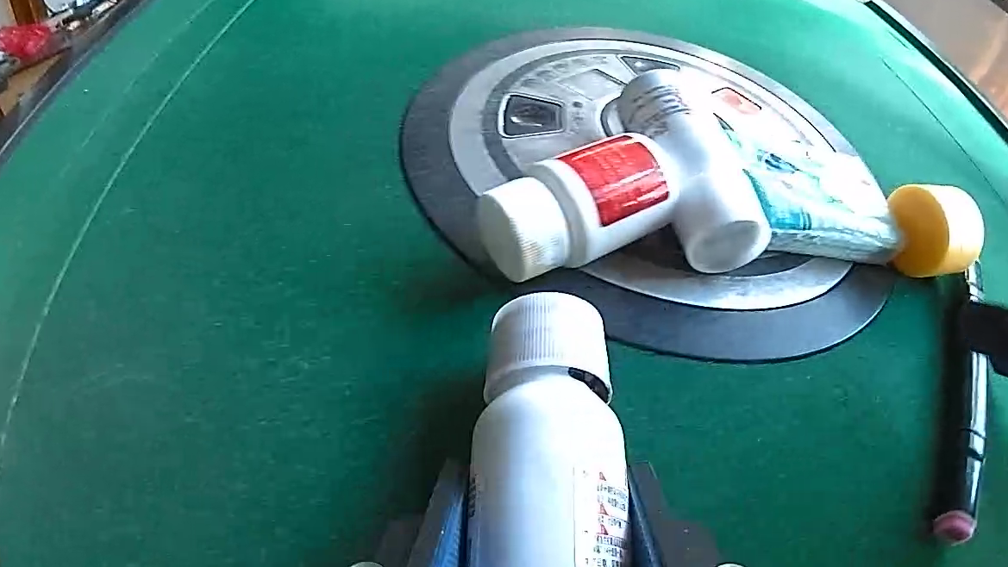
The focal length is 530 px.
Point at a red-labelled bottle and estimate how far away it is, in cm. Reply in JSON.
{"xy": [602, 193], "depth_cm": 14.6}
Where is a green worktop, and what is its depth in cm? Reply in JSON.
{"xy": [223, 307], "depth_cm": 15.2}
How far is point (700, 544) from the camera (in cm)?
8.8
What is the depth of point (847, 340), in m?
0.172
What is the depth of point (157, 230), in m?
0.167
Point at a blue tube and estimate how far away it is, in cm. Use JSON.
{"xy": [819, 203], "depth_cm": 17.9}
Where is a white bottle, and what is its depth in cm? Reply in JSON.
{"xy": [547, 489], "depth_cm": 9.4}
